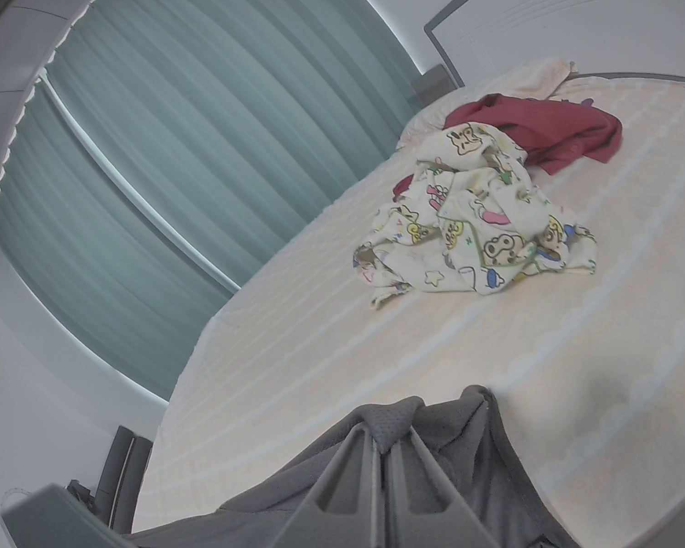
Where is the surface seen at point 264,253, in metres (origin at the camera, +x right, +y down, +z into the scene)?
(-0.506, -0.137, 1.531)

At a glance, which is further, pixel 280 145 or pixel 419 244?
pixel 280 145

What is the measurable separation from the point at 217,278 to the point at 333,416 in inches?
61.03

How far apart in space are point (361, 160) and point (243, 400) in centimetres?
138.9

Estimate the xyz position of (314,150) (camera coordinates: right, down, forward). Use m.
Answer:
(-0.174, -0.722, 1.330)

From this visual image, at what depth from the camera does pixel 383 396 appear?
0.216m

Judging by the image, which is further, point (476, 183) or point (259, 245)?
point (259, 245)

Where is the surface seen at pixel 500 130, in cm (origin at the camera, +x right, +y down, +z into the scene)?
(19.8, -19.5, 24.6)

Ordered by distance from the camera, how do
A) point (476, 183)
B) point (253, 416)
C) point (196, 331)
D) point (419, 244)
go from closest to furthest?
point (476, 183) < point (419, 244) < point (253, 416) < point (196, 331)

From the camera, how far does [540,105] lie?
0.719ft

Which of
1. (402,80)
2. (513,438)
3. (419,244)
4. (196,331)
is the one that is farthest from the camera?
(196,331)

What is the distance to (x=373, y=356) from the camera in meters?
0.264

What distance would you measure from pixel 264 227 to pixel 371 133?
867 millimetres

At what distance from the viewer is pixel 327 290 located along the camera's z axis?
1.562ft

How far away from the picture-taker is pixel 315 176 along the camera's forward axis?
139.1 centimetres

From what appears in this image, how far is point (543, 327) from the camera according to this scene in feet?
0.491

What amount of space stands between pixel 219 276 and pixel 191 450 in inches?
49.77

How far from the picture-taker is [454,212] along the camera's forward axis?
240 mm

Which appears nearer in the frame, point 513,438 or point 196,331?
point 513,438

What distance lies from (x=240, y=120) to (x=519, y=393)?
5.240ft

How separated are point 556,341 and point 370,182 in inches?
34.66

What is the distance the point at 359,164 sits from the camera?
140.1 cm

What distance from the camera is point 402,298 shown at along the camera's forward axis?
30.0cm
